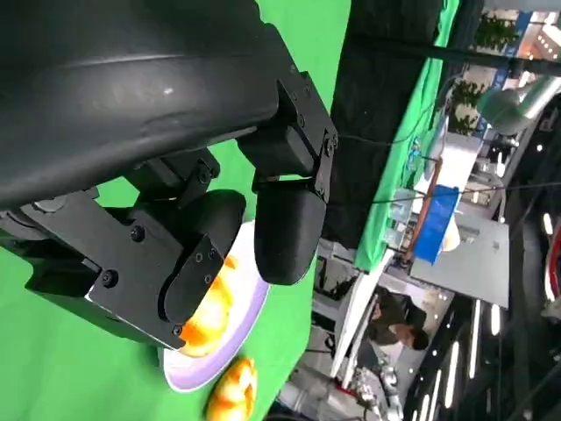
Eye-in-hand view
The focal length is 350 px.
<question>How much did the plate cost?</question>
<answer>I can't tell the plate's price from a photo.</answer>
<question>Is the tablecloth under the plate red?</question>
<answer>No, it's green.</answer>
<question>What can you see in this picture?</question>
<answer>Black gripper fingers are over a green-covered table with golden-brown, bread-like items on and beside a pale plate, and a cluttered indoor space appears sideways in the background.</answer>
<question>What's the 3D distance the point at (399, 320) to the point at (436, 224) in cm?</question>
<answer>196.8</answer>
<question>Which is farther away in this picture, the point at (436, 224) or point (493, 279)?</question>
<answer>point (493, 279)</answer>
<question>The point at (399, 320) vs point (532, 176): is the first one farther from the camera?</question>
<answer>nope</answer>
